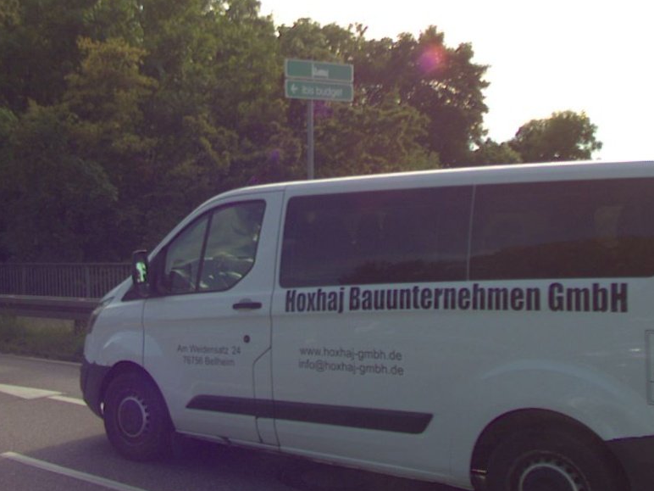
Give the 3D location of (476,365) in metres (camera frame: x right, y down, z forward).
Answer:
(0.74, 0.60, 4.51)

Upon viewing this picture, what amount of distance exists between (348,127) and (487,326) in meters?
17.0

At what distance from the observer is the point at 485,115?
176ft

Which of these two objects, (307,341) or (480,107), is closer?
(307,341)

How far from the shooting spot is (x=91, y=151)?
21.4 metres

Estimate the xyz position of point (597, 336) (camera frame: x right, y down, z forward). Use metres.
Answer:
(1.23, 0.41, 4.24)

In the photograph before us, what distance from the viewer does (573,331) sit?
4.30 m

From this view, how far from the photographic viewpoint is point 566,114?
228ft

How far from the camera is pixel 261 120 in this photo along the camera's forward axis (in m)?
21.6

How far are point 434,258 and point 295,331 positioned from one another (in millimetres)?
960

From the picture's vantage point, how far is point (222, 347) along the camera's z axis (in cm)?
544

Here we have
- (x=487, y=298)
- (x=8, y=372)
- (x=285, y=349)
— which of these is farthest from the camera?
(x=8, y=372)

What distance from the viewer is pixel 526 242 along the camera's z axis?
4388 millimetres

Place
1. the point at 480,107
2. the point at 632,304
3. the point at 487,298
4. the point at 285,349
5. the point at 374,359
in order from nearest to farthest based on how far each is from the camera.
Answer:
the point at 632,304, the point at 487,298, the point at 374,359, the point at 285,349, the point at 480,107

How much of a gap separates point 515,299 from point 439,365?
53 cm

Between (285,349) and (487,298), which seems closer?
(487,298)

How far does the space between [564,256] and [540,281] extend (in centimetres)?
16

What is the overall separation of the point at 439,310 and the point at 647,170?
3.84 ft

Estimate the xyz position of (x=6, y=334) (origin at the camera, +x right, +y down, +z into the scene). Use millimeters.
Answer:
(-5109, 1388, 12878)

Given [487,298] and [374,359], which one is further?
[374,359]

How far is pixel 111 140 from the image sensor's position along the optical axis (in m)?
19.3

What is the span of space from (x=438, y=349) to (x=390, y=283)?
0.45m

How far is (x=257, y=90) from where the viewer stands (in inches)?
951
